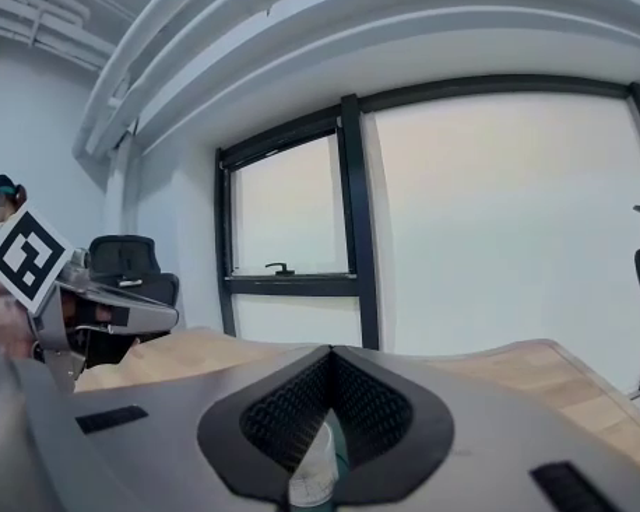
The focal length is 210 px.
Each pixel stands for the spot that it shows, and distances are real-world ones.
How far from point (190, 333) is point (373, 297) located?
0.79 meters

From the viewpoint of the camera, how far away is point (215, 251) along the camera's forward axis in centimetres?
117.7

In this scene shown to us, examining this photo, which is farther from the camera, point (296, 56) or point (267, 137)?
point (267, 137)

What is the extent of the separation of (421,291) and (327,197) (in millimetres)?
593

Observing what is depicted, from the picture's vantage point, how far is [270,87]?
0.72 meters

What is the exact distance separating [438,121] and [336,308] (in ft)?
3.16

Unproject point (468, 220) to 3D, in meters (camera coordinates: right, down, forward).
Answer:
(0.593, -0.137, 0.719)

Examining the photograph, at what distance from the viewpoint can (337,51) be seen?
0.58 metres

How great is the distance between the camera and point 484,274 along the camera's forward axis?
0.70 metres

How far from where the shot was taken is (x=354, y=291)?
2.897 feet

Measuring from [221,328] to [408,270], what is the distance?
1065 mm

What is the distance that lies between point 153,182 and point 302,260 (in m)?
1.12

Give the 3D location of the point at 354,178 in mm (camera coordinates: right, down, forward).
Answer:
(139, -319, 826)

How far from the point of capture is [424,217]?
2.616 feet

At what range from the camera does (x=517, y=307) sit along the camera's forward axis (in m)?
0.65

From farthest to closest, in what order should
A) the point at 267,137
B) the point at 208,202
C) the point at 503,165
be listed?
the point at 208,202, the point at 267,137, the point at 503,165

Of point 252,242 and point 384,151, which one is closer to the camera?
point 384,151

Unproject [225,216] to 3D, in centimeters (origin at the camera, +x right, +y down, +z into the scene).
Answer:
(-55.7, -22.8, 118.7)

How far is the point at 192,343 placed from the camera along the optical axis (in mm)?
718

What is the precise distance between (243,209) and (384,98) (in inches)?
37.16

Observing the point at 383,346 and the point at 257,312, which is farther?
the point at 257,312

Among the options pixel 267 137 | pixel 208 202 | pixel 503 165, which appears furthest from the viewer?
pixel 208 202

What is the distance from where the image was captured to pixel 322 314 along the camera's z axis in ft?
3.25
